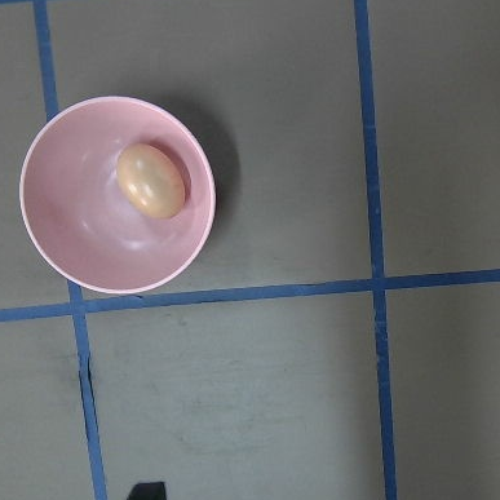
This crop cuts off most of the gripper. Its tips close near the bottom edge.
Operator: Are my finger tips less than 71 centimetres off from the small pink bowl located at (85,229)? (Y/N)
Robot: Y
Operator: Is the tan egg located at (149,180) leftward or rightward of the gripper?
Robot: left
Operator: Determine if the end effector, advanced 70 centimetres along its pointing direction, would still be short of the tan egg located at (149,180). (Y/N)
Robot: N
